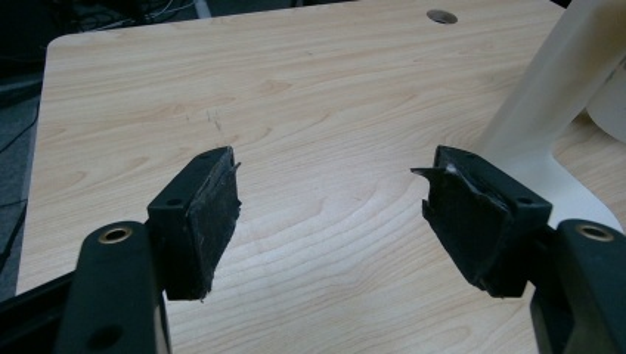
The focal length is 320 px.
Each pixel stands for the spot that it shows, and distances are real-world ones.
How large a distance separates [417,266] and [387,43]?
325mm

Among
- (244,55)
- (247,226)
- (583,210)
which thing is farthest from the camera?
(244,55)

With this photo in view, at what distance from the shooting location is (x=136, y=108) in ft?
1.07

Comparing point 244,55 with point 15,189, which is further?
point 15,189

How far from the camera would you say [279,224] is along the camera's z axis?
254 millimetres

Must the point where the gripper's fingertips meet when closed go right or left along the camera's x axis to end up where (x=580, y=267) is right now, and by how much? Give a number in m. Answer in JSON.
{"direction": "right", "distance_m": 0.044}

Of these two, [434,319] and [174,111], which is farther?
[174,111]

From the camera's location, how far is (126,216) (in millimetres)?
249

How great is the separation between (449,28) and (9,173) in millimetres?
1358

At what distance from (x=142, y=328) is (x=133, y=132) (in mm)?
301

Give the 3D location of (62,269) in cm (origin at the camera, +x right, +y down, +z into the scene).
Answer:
(-17.3, 6.4, 22.0)

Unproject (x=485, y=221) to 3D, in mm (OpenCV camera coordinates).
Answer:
(43, 11, 80)

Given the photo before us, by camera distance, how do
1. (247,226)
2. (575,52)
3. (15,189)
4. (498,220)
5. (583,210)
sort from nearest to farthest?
1. (498,220)
2. (575,52)
3. (247,226)
4. (583,210)
5. (15,189)

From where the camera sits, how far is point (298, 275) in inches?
9.06

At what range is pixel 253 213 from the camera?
26.0cm

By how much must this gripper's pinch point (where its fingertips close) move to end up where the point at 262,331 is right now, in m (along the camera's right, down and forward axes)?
(-0.038, 0.104, 0.098)

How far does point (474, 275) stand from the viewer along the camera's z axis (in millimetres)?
84

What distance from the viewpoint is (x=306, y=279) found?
22.9 centimetres

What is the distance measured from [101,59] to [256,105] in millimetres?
199

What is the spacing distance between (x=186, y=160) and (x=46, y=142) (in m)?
0.13

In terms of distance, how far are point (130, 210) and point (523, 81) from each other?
0.30m

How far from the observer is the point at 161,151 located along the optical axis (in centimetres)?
29.2

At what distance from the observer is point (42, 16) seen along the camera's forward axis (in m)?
1.16

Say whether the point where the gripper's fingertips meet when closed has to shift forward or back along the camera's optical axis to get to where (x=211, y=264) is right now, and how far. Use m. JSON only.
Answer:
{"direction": "back", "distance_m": 0.023}

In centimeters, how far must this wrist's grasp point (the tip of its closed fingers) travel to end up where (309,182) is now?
17.6

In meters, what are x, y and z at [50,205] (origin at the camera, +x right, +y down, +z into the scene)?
(-0.206, 0.022, 0.250)
